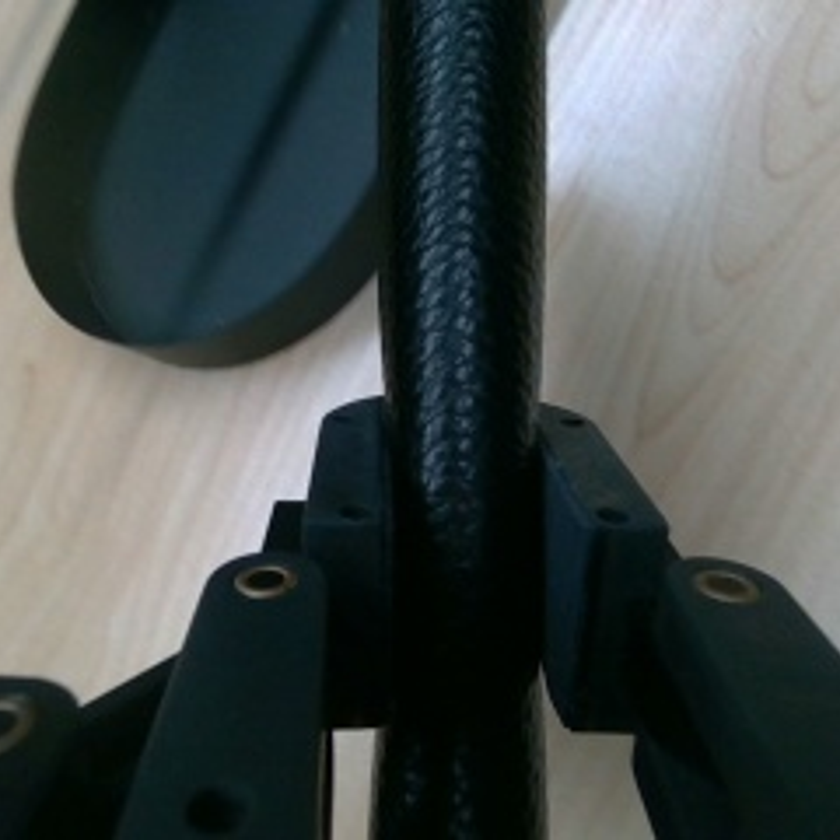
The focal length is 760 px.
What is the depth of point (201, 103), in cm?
28.7
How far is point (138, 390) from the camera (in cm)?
27.6
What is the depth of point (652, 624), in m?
0.07
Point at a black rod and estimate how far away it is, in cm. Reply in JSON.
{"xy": [460, 351], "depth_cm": 9.1}
